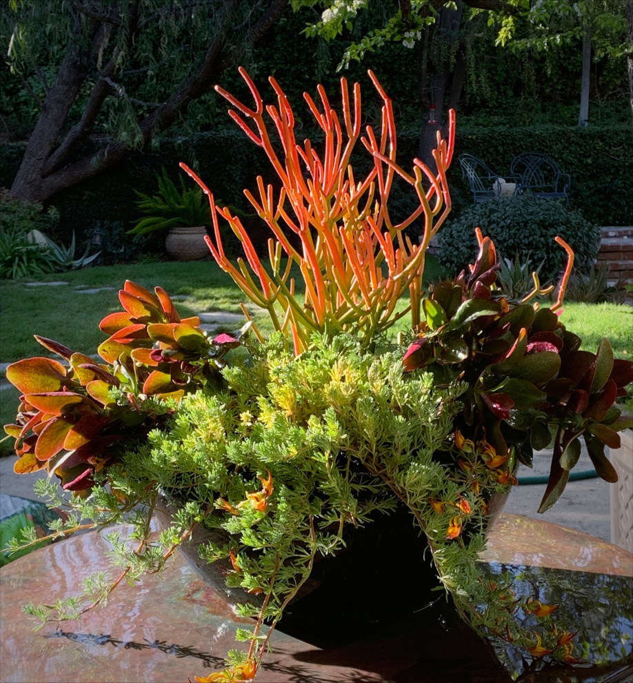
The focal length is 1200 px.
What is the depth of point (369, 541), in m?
1.603
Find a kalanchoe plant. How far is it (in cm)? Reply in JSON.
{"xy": [87, 398], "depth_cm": 160.5}
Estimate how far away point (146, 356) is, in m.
1.615
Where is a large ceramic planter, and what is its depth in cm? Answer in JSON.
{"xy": [340, 579], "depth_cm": 161.1}
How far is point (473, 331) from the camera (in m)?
1.592
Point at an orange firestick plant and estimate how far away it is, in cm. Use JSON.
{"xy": [334, 221], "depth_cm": 163.3}
